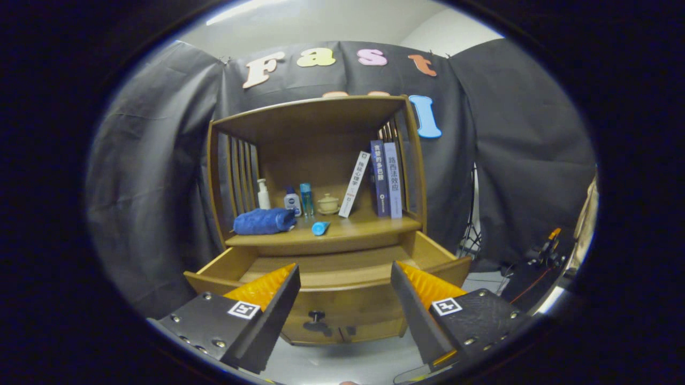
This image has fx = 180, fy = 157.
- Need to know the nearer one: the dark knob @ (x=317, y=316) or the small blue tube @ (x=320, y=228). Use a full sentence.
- Of the two, the dark knob @ (x=317, y=316) and the small blue tube @ (x=320, y=228), the one nearest the camera is the dark knob.
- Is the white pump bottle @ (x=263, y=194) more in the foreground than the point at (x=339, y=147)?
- Yep
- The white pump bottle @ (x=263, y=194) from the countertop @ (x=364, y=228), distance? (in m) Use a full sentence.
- Taking depth into account, the white pump bottle @ (x=263, y=194) and the countertop @ (x=364, y=228) are 0.418 meters apart.
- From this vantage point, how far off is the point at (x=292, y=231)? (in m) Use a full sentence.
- The distance between the lens and the point at (x=292, y=231) is 0.480 meters.
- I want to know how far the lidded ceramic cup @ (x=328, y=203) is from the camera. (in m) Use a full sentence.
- The lidded ceramic cup @ (x=328, y=203) has a depth from the camera of 0.643 meters.
